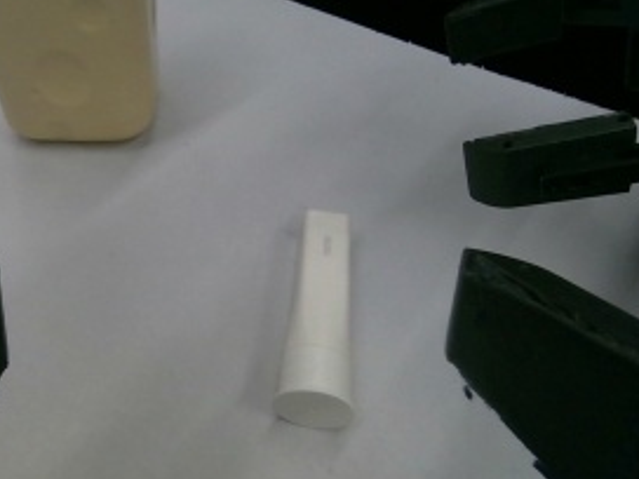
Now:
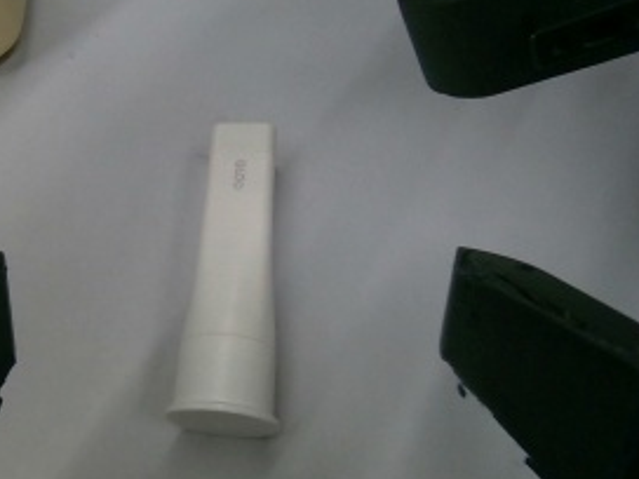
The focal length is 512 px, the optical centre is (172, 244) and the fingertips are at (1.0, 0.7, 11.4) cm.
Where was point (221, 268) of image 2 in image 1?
[317, 303]
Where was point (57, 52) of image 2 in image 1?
[175, 140]
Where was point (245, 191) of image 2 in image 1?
[331, 257]
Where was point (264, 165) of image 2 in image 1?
[344, 242]
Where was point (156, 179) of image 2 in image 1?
[253, 243]
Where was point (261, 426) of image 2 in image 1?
[344, 413]
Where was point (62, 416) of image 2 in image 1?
[183, 401]
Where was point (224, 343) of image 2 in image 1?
[320, 352]
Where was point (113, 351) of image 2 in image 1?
[222, 359]
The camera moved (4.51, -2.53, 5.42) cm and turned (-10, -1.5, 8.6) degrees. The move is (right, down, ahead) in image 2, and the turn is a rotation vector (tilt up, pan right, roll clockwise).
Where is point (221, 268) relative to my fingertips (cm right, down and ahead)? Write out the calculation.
Same point in image 1: (317, 303)
Lens distortion: small
Corrected for the turn = (317, 303) rotated by (10, 1.5, -8.6) degrees = (332, 190)
Disparity in x = 332 - 221 = 111 px
Pixels from centre = 332 - 172 = 160 px
Depth = (focal length * move right - pixels from centre * move ahead) / disparity = (512 * 4.51 - 160 * 5.42) / 111 = (2309.12 - 867.2) / 111 = 1441.92 / 111 = 13.0 cm
Right of the camera = (x - centre x) * depth / focal length = (221 - 172) * 13.0 / 512 = 1.2 cm
Down from the camera = (y - centre y) * depth / focal length = (268 - 244) * 13.0 / 512 = 0.6 cm
Offset = (right, down, depth) - fingertips = (1.2, 0.6, 13.0) - (1.0, 0.7, 11.4) = (0.2, -0.1, 1.6) cm
Would closing now pinch that exact spot? no
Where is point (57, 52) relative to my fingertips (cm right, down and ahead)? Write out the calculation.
Same point in image 1: (175, 140)
Lens distortion: small
Corrected for the turn = (175, 140) rotated by (10, 1.5, -8.6) degrees = (166, 43)
Disparity in x = 166 - 57 = 109 px
Pixels from centre = 166 - 172 = -6 px
Depth = (focal length * move right - pixels from centre * move ahead) / disparity = (512 * 4.51 - (-6) * 5.42) / 109 = (2309.12 - (-32.52)) / 109 = 2341.64 / 109 = 21.5 cm
Right of the camera = (x - centre x) * depth / focal length = (57 - 172) * 21.5 / 512 = -4.8 cm
Down from the camera = (y - centre y) * depth / focal length = (52 - 244) * 21.5 / 512 = -8.1 cm
Offset = (right, down, depth) - fingertips = (-4.8, -8.1, 21.5) - (1.0, 0.7, 11.4) = (-5.8, -8.8, 10.1) cm
Would closing now pinch that exact spot? no
